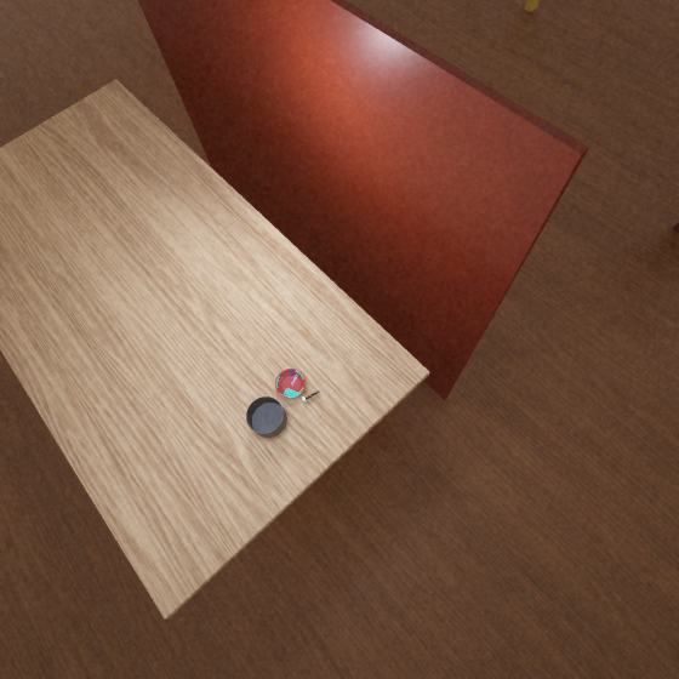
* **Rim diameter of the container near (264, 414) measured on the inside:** 92 mm
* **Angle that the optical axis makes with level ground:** 66°
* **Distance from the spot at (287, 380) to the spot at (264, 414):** 108 mm
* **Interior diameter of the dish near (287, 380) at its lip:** 74 mm
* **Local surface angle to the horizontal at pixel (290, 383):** 1°
